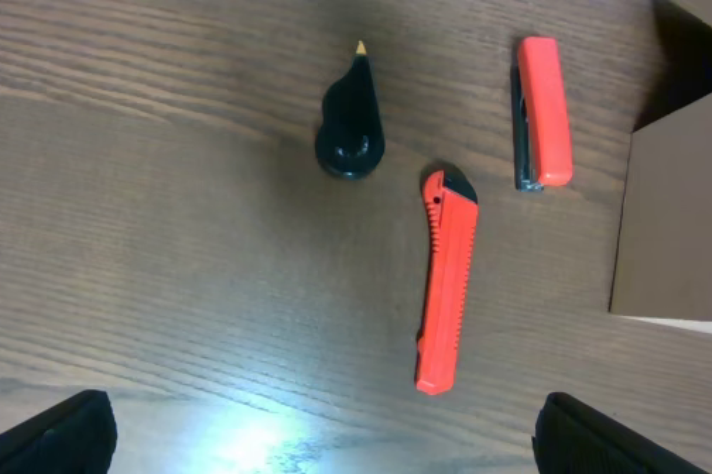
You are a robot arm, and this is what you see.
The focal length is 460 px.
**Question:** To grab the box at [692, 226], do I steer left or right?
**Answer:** right

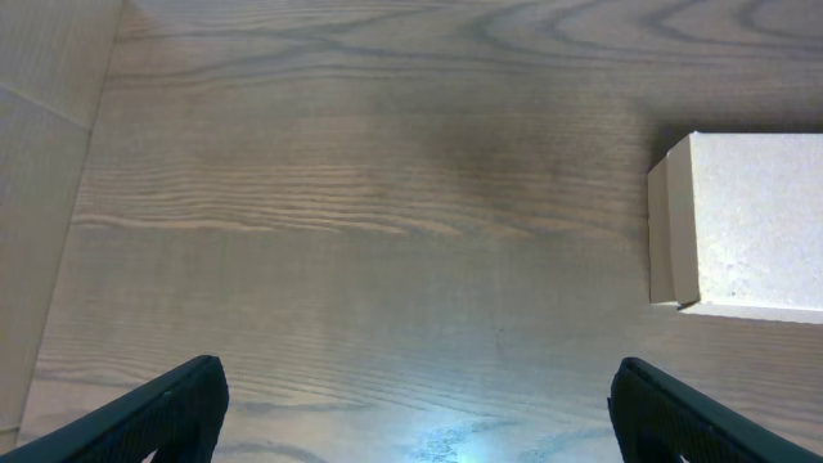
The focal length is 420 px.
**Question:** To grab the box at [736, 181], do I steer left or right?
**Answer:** right

